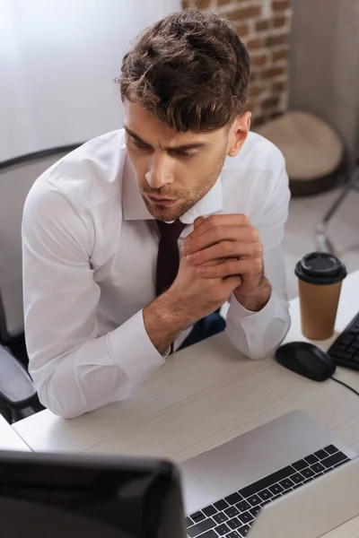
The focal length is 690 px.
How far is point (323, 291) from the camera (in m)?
1.28
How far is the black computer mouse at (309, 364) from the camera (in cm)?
122.2
